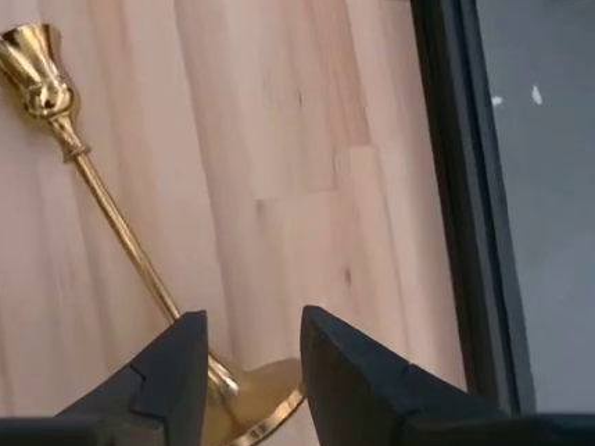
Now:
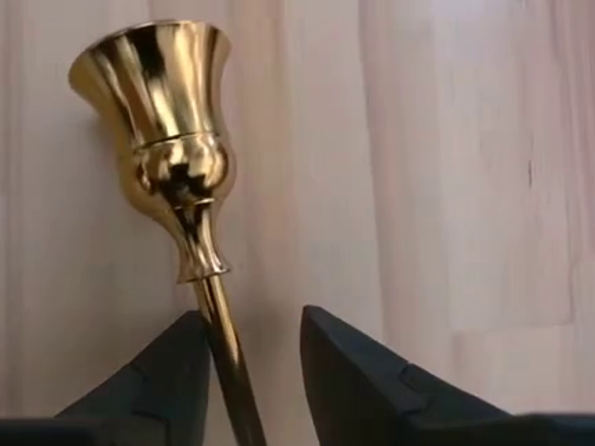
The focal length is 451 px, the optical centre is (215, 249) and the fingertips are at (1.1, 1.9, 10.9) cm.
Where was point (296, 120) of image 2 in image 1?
[140, 81]
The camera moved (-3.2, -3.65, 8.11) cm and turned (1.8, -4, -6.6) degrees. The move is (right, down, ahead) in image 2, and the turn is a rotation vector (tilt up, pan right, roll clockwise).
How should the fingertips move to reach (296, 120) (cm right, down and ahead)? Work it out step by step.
Match in image 1: (140, 81)
Lens distortion: small
Corrected for the turn = (140, 81) rotated by (-1.8, 4, 6.6) degrees = (191, 93)
Shift in x = 191 − 296 = -105 px
Pixels from centre = 191 − 215 = -24 px
Depth = (focal length × move right − pixels from centre × move ahead) ÷ shift = (451 × (-3.2) − (-24) × 8.11) ÷ (-105) = (-1443.2 − (-194.64)) ÷ (-105) = -1248.56 ÷ (-105) = 11.9 cm
Right of the camera = (x − centre x) × depth ÷ focal length = (296 − 215) × 11.9 ÷ 451 = 2.1 cm
Down from the camera = (y − centre y) × depth ÷ focal length = (120 − 249) × 11.9 ÷ 451 = -3.4 cm
From the fingertips = (right, down, depth) − fingertips = (2.1, -3.4, 11.9) − (1.1, 1.9, 10.9) = (1.0, -5.3, 1.0) cm
Is that point where the fingertips would close? no
